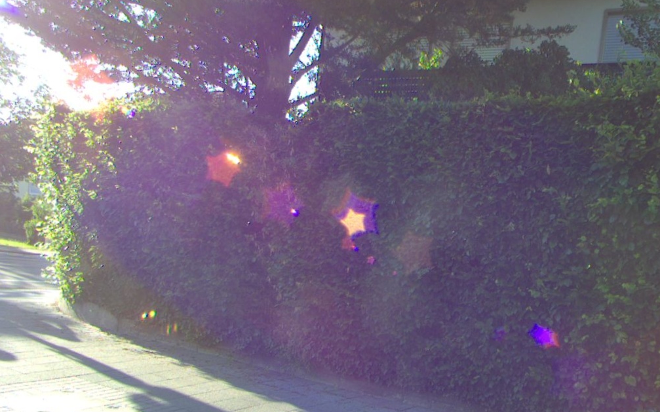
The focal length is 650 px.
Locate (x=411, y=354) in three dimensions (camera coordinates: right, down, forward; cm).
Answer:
(79, 139, 617)

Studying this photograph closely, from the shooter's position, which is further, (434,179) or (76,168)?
(76,168)

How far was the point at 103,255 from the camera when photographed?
28.9 feet

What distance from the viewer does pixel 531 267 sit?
5352 mm

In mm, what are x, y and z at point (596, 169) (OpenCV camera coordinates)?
(2160, -299, 5085)

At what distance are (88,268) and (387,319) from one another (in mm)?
4933

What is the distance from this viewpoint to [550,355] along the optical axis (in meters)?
5.24

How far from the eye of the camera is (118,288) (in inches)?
349

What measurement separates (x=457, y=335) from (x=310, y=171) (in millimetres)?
2196

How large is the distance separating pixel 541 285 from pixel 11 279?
609 inches

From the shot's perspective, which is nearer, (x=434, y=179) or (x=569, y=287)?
(x=569, y=287)

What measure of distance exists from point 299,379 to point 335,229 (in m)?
1.67

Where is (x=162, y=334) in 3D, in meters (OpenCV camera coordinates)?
(-2.11, 1.58, 8.47)

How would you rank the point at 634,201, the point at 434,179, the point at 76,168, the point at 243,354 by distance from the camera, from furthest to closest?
the point at 76,168 → the point at 243,354 → the point at 434,179 → the point at 634,201

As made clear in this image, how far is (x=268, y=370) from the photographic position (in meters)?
7.01

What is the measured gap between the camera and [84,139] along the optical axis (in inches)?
372

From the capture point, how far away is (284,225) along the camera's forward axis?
22.8ft

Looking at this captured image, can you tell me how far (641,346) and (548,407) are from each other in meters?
0.97

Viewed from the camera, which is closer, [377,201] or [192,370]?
[377,201]

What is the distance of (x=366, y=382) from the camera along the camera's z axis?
653 centimetres

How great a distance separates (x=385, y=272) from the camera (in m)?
6.29

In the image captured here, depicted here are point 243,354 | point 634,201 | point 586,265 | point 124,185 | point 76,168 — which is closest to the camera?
point 634,201

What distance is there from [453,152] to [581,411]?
248 cm
